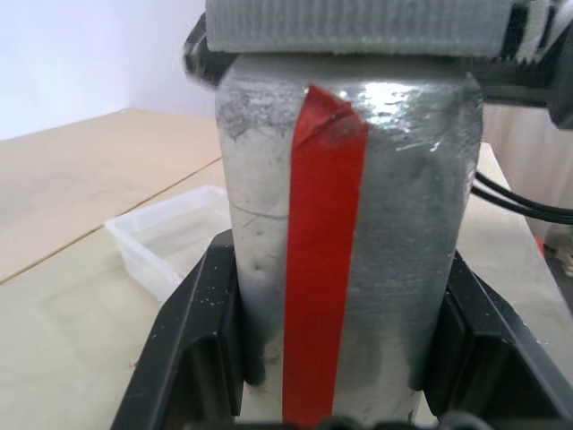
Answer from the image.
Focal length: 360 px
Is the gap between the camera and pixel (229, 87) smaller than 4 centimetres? No
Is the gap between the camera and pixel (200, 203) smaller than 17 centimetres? No
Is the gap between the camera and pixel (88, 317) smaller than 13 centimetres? No
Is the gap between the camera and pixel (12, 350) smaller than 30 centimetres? Yes
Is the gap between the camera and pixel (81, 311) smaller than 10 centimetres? No
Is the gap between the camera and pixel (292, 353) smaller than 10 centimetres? Yes
